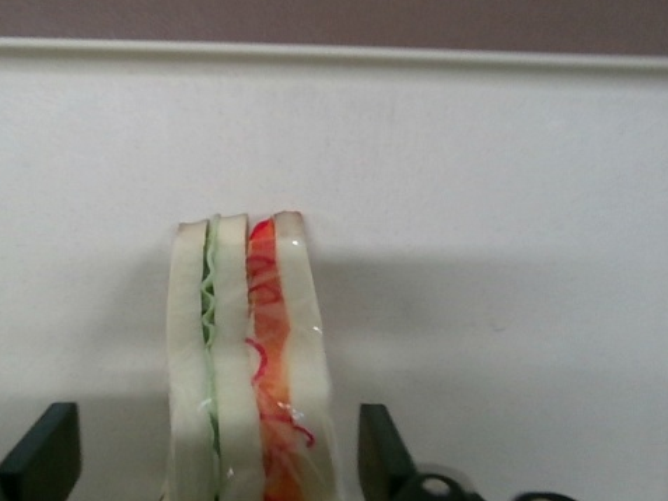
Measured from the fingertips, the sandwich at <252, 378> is 0.015 m away.
